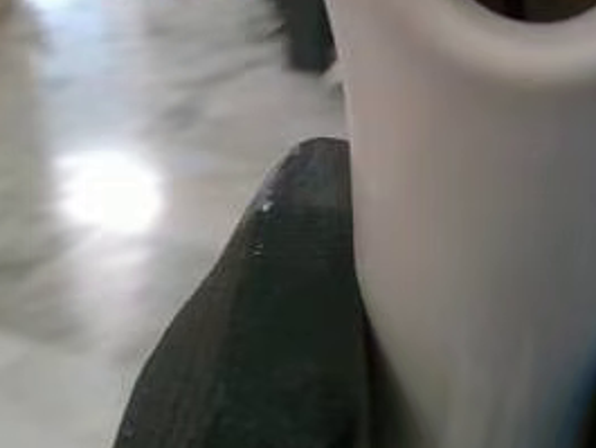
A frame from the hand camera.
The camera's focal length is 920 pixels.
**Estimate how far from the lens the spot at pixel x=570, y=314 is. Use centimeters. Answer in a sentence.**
In this image, the depth of the spot at pixel x=570, y=314 is roughly 6.4 centimeters.

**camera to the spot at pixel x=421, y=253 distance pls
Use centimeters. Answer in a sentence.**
The depth of the spot at pixel x=421, y=253 is 6.2 centimeters.

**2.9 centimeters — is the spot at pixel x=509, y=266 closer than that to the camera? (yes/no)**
no

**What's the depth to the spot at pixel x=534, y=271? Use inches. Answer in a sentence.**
Along the camera's viewing axis, the spot at pixel x=534, y=271 is 2.4 inches out.

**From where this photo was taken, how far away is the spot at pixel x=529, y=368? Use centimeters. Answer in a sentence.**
From the lens, the spot at pixel x=529, y=368 is about 6.7 centimeters away.

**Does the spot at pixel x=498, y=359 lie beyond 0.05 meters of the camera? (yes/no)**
yes

